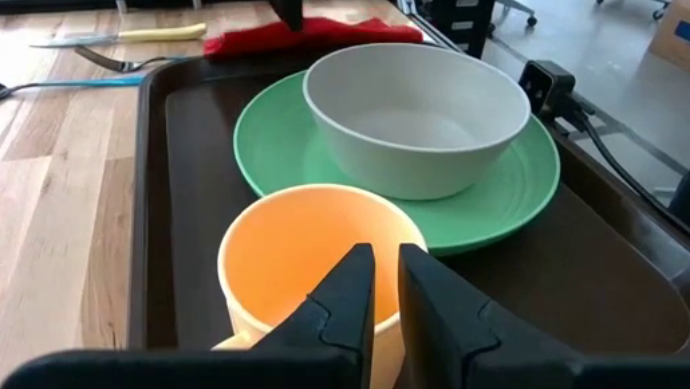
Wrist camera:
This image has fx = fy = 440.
how far do I still have to push forward to be even with the white bowl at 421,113 Answer: Approx. 31.9 cm
how far do I still have to push forward to be even with the brown tray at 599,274 Answer: Approx. 16.4 cm
how far do I still have to push forward to be even with the cup at 299,228 Answer: Approx. 10.0 cm
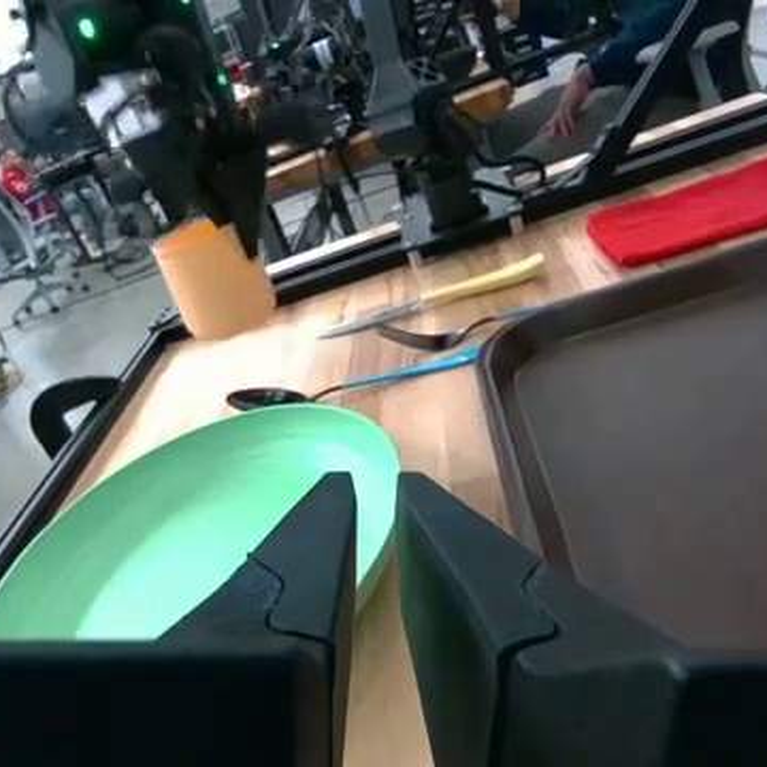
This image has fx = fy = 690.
how far do I still have to push forward to be even with the tray at 744,401 Answer: Approx. 24.1 cm
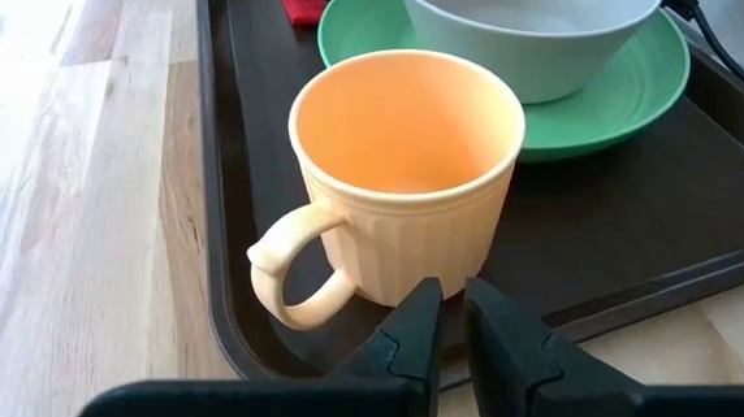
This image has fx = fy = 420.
how far do I still have to push forward to be even with the cup at 406,117 Answer: Approx. 10.8 cm
